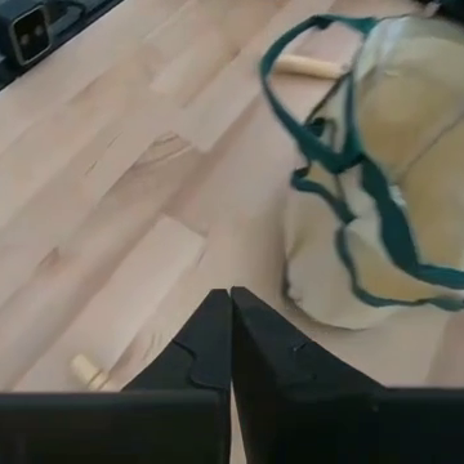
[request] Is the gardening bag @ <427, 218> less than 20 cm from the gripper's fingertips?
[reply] no
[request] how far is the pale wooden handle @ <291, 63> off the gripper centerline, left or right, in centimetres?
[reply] right by 9.8
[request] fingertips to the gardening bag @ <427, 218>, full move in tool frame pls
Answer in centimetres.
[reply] right by 17.1, then down by 4.4, then forward by 20.7
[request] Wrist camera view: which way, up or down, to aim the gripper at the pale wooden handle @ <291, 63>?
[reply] up
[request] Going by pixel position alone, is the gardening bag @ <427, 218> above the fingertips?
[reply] yes
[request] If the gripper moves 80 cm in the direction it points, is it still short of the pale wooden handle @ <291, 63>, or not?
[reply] no
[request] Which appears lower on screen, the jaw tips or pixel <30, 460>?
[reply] pixel <30, 460>
